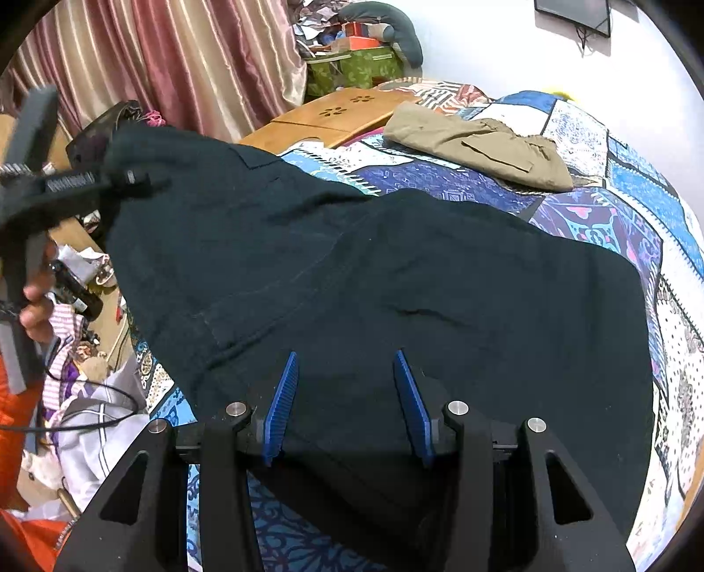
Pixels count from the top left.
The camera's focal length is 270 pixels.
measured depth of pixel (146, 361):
0.171 m.
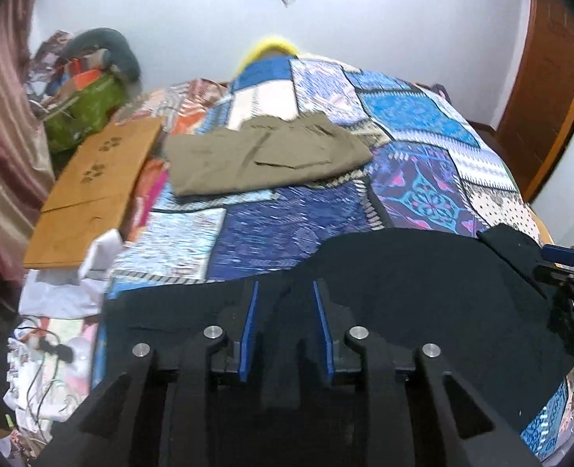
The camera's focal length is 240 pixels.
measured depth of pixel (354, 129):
0.472 m.
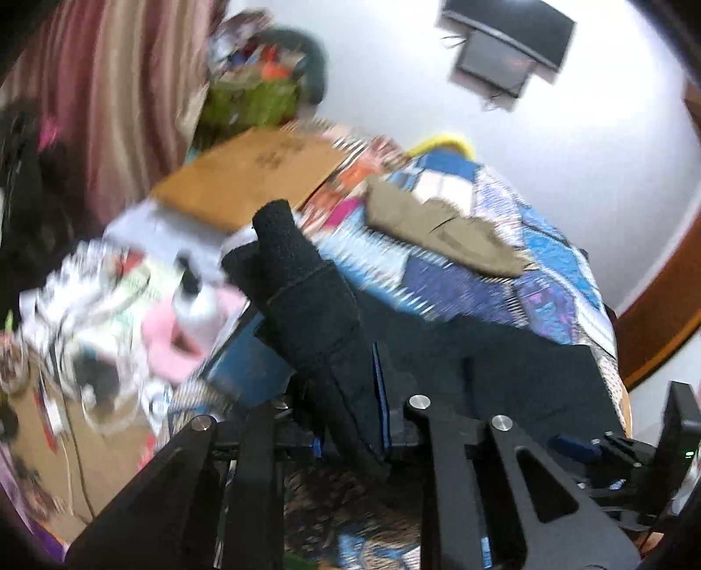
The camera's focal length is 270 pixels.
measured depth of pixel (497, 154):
1.340 m.
